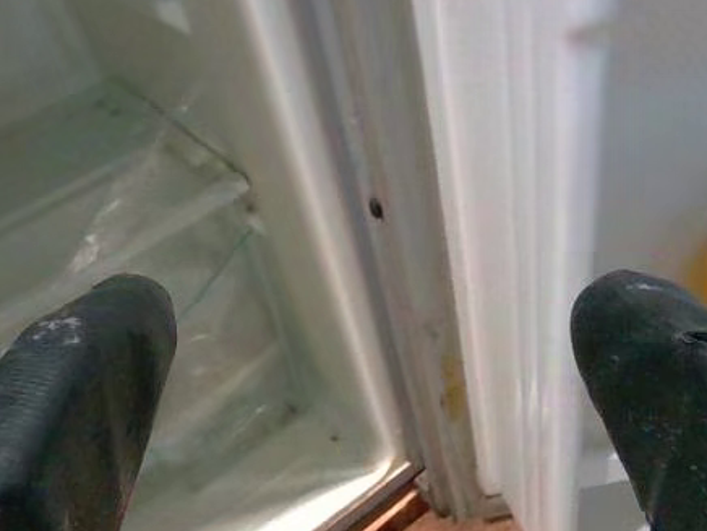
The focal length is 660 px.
Looking through the camera, the point at 278,70 is about 277 mm away.
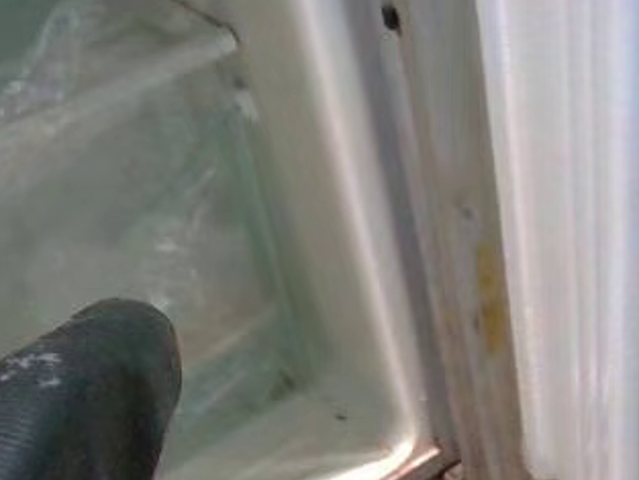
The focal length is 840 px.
Looking through the camera, the point at 427,39 is about 283 mm away.
